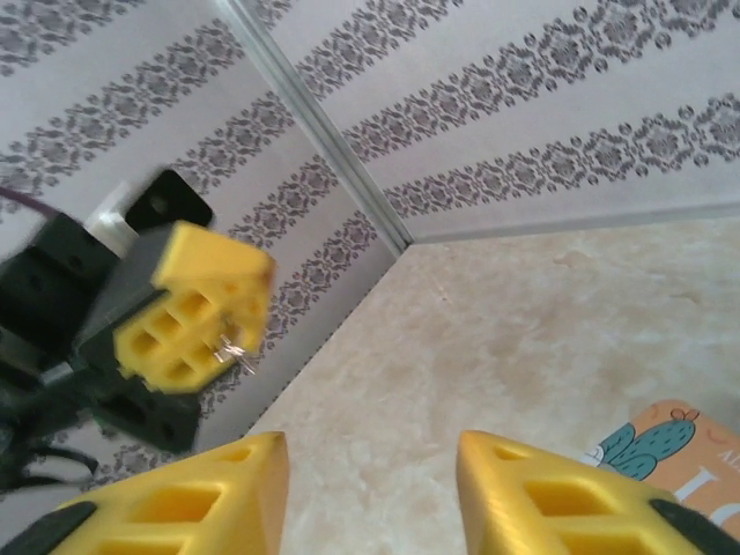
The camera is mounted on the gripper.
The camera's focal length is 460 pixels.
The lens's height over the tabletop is 33.1 centimetres.
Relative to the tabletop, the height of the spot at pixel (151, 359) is 29.2 centimetres.
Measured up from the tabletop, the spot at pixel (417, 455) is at 0.0 centimetres.
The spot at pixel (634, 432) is 7.3 centimetres above the tabletop.
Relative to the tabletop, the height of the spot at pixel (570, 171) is 6.1 centimetres.
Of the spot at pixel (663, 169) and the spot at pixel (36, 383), the spot at pixel (663, 169) is lower.
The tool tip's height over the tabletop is 26.9 centimetres.
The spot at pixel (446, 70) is 24.5 centimetres above the tabletop.
